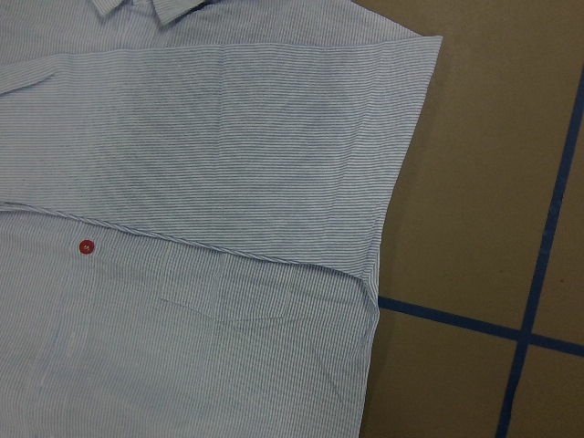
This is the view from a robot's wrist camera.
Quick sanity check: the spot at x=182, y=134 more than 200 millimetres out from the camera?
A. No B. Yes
B
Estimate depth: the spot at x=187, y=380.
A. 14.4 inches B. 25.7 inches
A
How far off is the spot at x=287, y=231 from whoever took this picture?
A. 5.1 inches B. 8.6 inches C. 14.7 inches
C
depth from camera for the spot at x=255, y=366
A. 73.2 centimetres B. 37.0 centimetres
B
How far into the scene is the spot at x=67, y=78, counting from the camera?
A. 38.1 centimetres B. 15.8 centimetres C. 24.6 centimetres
A
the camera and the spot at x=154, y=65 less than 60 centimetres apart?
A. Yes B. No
A
